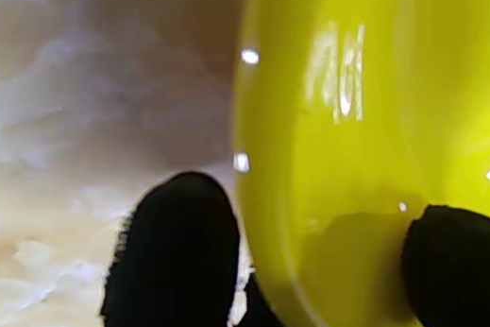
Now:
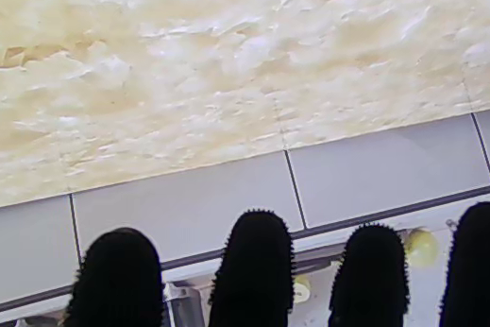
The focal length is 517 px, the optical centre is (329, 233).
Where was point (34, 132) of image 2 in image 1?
out of view
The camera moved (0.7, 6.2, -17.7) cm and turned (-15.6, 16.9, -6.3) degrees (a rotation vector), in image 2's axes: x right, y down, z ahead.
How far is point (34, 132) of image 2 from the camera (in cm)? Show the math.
Match in image 1: out of view, so can't triangulate
Estimated depth ≈ 37.4 cm
